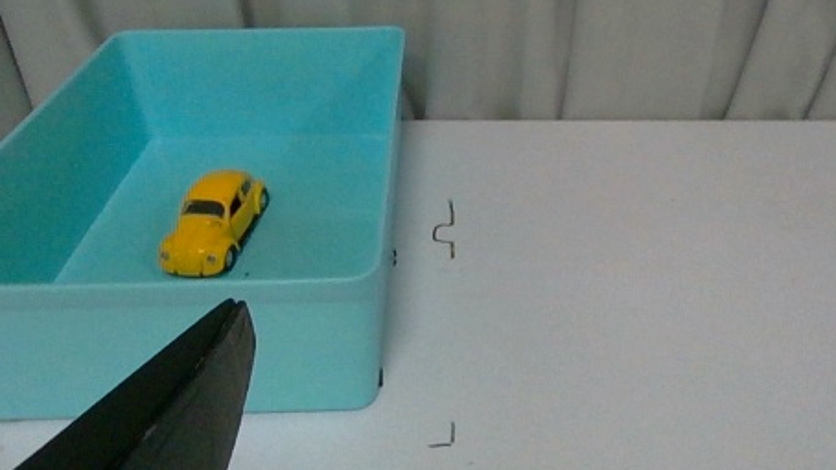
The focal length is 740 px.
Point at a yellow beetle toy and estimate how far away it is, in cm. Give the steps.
Position in the image: (214, 220)
Endpoints: (182, 210), (243, 241)
Span in the image = sqrt((243 - 182)^2 + (241 - 210)^2) = 68 px
Real span ≈ 4.4 cm
Depth = focal length * real span / span in the image = 740 * 4.4 / 68 = 47.9 cm
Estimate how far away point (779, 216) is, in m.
0.56
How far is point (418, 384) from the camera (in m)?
0.42
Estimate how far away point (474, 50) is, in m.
0.62
